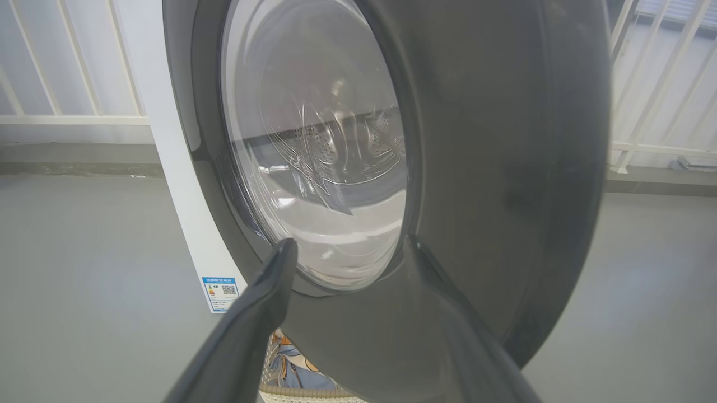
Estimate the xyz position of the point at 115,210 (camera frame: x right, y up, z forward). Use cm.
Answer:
(-81.7, -5.0, 90.6)

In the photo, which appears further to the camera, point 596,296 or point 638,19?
point 638,19

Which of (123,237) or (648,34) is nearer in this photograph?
(123,237)

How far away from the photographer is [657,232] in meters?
1.029

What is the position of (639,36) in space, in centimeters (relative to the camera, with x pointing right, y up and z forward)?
(113.6, 64.6, 104.2)

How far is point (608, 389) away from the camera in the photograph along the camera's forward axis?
1.676 feet

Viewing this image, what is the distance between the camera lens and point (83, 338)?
535 mm

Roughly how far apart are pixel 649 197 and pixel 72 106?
2.574m

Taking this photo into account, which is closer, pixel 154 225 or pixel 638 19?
pixel 154 225

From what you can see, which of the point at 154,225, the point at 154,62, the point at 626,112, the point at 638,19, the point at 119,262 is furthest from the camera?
the point at 626,112

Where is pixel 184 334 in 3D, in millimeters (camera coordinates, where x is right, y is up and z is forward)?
(-361, -289, 565)

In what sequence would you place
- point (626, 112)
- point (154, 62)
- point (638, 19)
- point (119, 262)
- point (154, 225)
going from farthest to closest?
point (626, 112), point (638, 19), point (154, 225), point (119, 262), point (154, 62)

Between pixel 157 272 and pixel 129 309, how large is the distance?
11.3cm

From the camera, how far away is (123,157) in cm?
107.1

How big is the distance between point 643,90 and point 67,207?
2320 mm

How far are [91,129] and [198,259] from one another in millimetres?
1066

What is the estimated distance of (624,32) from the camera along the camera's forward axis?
1035mm

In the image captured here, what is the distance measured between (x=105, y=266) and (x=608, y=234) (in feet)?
5.334

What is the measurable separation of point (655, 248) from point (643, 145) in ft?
2.142

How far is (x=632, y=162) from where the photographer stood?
1338mm

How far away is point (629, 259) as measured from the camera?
2.862ft

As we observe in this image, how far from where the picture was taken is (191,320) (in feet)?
1.953

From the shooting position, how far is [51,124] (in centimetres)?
100.5
